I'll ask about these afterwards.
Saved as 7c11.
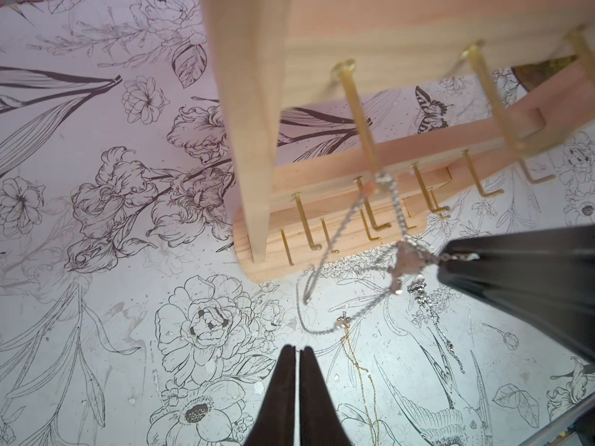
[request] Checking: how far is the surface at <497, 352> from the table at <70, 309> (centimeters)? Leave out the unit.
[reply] 50.5
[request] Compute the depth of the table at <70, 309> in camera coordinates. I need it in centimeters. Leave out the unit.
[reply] 26.8
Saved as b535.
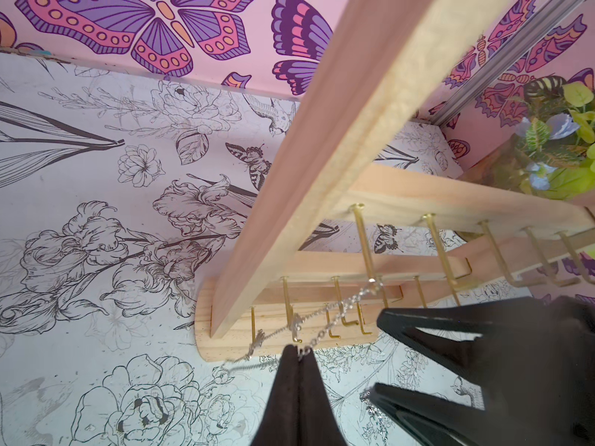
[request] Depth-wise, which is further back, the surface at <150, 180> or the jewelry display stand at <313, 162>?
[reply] surface at <150, 180>
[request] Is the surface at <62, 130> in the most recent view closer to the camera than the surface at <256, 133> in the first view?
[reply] no
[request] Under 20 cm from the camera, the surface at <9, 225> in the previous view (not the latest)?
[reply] no
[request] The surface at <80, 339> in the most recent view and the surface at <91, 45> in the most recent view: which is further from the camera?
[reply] surface at <91, 45> in the most recent view
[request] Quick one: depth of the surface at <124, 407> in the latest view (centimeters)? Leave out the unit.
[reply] 24.1
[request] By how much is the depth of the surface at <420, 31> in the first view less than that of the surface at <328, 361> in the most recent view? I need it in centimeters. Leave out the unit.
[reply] 26.9
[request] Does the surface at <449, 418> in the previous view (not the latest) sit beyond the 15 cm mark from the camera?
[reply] yes
